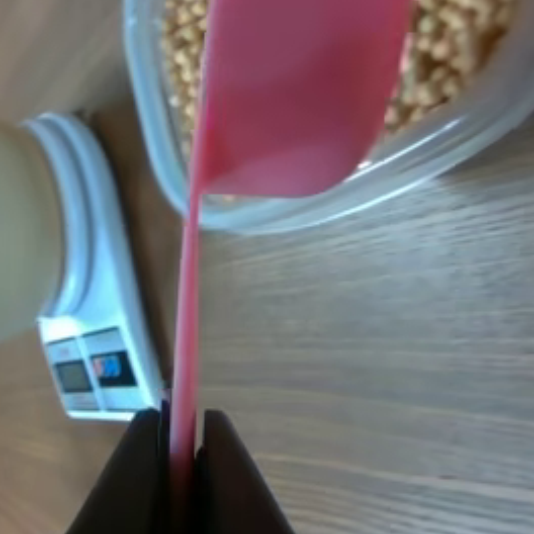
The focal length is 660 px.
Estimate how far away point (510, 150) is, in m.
0.204
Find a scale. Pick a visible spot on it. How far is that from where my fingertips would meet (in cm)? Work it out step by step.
Where the fingertips would meet: pixel (181, 442), depth ≈ 9.5 cm
Scale: pixel (102, 363), depth ≈ 43.9 cm
Forward = object depth - fingertip depth = 43.9 - 9.5 = 34.4 cm
Right of the fingertips ≈ -5.4 cm
Down from the fingertips ≈ 7.3 cm
Straight-line distance = sqrt(forward^2 + right^2 + down^2) = sqrt(34.4^2 + (-5.4)^2 + 7.3^2) = 35.6 cm
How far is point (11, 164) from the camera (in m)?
0.394
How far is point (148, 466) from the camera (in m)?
0.073
